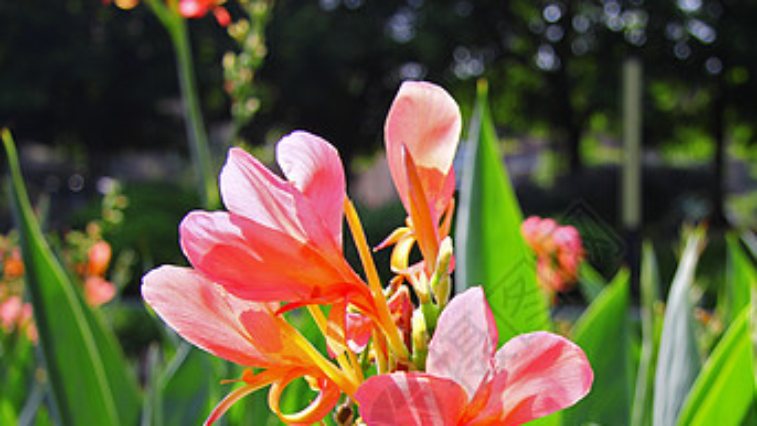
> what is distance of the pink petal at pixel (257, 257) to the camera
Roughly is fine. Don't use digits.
five hundred twenty millimetres
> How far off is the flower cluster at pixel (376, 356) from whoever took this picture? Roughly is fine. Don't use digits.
five hundred forty-three millimetres
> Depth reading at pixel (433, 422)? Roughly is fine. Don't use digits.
four hundred eighty-six millimetres
